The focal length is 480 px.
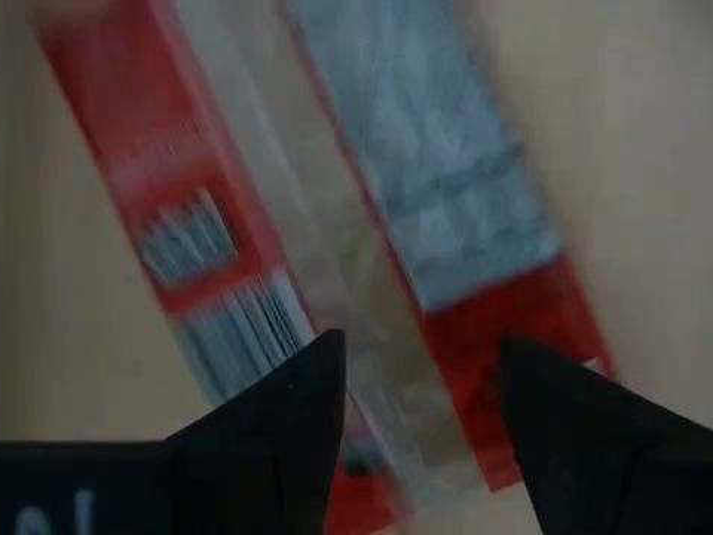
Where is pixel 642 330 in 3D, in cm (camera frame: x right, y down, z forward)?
(7.4, 1.6, 11.9)

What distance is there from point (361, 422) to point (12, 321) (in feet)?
0.35

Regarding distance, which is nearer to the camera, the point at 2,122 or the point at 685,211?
the point at 685,211

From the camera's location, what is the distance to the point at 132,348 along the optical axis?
0.462ft

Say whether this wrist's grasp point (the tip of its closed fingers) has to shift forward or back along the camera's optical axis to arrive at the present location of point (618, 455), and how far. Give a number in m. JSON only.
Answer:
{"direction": "back", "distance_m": 0.049}

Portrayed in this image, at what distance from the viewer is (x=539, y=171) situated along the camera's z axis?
120mm

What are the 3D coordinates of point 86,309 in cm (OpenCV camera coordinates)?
(-7.7, 1.2, 14.2)

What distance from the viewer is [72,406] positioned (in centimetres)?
14.5

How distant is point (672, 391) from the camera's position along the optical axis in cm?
11.9

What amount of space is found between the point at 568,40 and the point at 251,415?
11.4cm

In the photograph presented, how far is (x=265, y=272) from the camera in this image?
0.13m

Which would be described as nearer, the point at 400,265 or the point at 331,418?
the point at 331,418

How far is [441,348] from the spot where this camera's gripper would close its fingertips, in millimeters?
19

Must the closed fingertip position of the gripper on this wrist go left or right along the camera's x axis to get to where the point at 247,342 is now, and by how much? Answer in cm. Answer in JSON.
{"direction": "left", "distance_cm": 4.7}

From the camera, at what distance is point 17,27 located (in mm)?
139

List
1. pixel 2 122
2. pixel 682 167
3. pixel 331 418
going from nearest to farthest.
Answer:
pixel 331 418 < pixel 682 167 < pixel 2 122

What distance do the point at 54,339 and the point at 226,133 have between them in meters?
0.08

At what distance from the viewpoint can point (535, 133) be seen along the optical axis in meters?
0.12

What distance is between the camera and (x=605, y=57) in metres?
0.12

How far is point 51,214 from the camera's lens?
14.2cm

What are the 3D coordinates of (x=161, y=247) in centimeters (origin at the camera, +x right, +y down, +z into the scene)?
(-5.4, -0.6, 13.7)

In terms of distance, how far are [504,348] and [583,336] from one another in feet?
0.12

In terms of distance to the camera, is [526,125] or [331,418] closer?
[331,418]

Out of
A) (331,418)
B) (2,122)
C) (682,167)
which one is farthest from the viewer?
(2,122)

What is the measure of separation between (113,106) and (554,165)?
120mm

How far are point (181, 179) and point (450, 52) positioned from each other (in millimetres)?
79

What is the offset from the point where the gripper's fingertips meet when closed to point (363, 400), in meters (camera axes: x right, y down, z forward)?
(-0.015, 0.016, 0.022)
